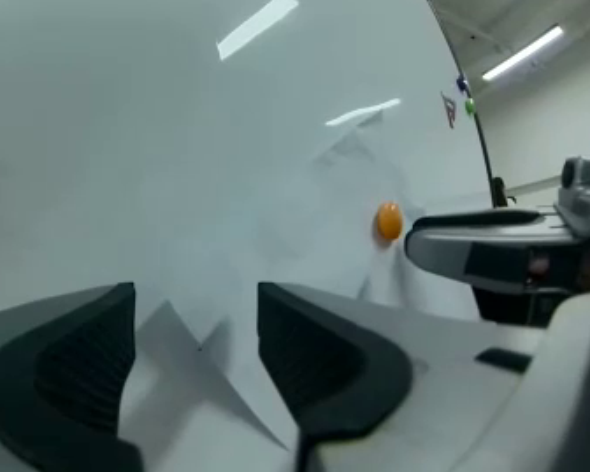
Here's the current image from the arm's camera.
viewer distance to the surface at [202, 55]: 13 centimeters.
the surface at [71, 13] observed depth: 7 centimeters.
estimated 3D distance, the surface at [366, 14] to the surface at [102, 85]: 31 centimeters.
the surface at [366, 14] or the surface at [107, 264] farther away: The surface at [366, 14].
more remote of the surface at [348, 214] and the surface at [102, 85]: The surface at [348, 214].
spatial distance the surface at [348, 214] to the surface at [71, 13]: 22 centimeters.
